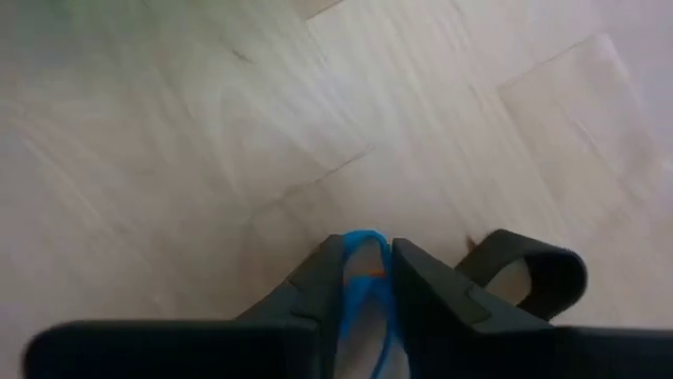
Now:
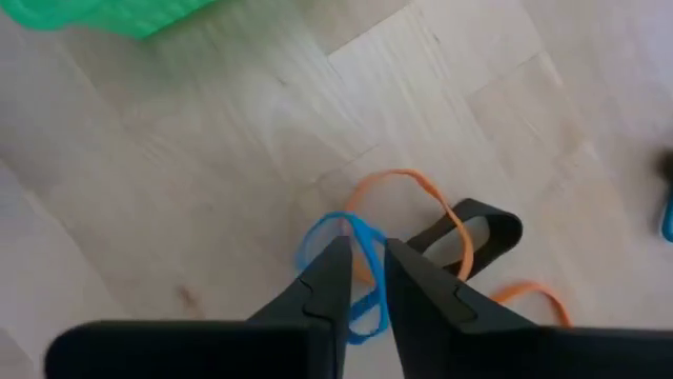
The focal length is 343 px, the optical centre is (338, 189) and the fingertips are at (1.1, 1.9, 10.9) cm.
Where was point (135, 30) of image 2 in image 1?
out of view
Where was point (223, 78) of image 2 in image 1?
[156, 45]
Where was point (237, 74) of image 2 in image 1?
[176, 44]
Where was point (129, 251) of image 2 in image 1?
out of view
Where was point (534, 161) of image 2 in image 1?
[592, 181]
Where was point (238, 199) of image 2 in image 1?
[164, 219]
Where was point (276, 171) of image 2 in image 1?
[224, 179]
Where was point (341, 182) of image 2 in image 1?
[318, 200]
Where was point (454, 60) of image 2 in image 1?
[481, 36]
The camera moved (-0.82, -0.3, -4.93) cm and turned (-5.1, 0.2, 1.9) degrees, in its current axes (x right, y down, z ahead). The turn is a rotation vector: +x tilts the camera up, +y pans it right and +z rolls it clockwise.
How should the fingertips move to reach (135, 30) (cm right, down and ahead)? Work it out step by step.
Same point in image 1: out of view, so can't triangulate
Depth: about 13.0 cm
Right of the camera = (x - centre x) * depth / focal length = (135 - 338) * 13.0 / 343 = -7.7 cm
Down from the camera = (y - centre y) * depth / focal length = (30 - 189) * 13.0 / 343 = -6.0 cm
Offset = (right, down, depth) - fingertips = (-7.7, -6.0, 13.0) - (1.1, 1.9, 10.9) = (-8.8, -7.9, 2.1) cm
Is that point where the fingertips would close? no
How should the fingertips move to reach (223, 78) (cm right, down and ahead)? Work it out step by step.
Same point in image 1: (156, 45)
Lens distortion: small
With the camera's turn undone = (156, 45) rotated by (5.1, -0.2, -1.9) degrees = (141, 14)
Disparity in x = 141 - 223 = -82 px
Pixels from centre = 141 - 338 = -197 px
Depth = (focal length * move right - pixels from centre * move ahead) / disparity = (343 * (-0.82) - (-197) * (-4.93)) / (-82) = (-281.26 - 971.21) / (-82) = -1252.47 / (-82) = 15.3 cm
Right of the camera = (x - centre x) * depth / focal length = (223 - 338) * 15.3 / 343 = -5.1 cm
Down from the camera = (y - centre y) * depth / focal length = (78 - 189) * 15.3 / 343 = -5.0 cm
Offset = (right, down, depth) - fingertips = (-5.1, -5.0, 15.3) - (1.1, 1.9, 10.9) = (-6.2, -6.9, 4.4) cm
Is that point where the fingertips would close? no
